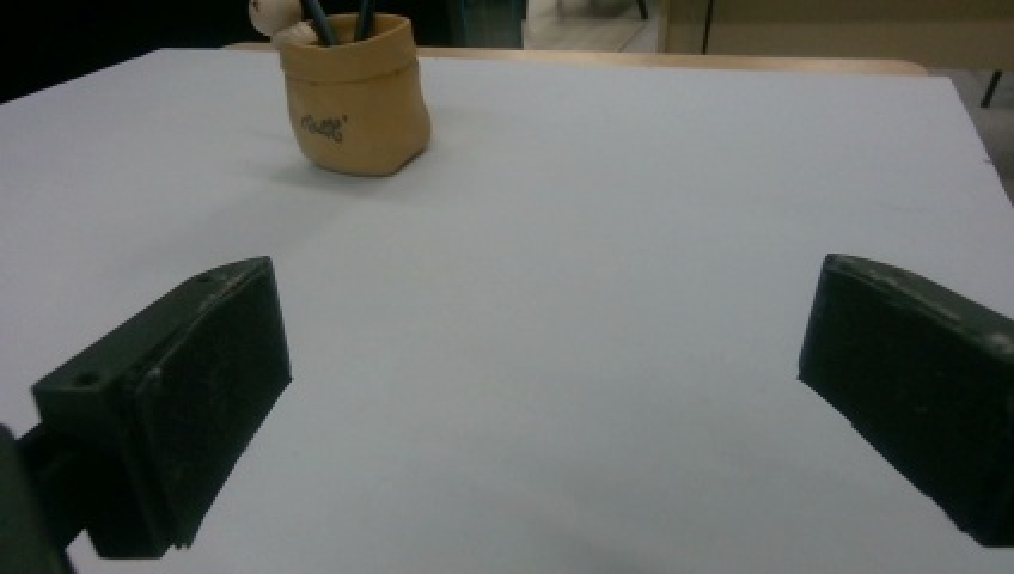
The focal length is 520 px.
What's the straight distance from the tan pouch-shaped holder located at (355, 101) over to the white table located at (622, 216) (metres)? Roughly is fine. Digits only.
0.16

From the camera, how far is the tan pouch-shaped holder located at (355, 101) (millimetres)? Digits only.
286

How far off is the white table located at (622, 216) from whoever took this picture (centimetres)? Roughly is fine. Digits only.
26

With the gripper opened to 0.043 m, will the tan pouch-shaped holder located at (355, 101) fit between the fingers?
no

